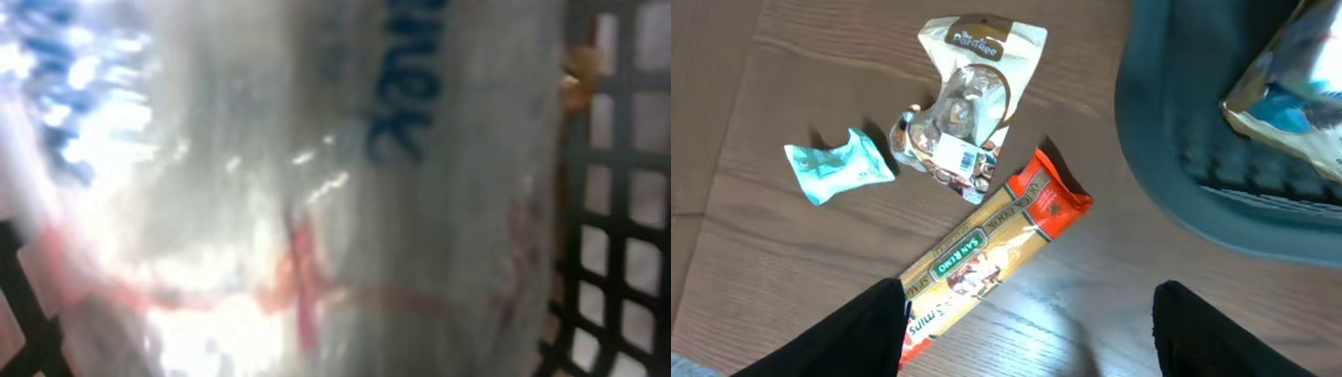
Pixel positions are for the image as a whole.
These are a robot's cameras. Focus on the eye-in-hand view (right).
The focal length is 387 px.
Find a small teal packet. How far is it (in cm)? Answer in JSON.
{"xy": [836, 167], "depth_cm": 47.6}
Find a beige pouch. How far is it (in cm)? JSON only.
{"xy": [964, 105], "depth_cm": 46.3}
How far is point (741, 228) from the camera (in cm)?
53.3
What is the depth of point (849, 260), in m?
0.50
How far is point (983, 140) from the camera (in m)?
0.47
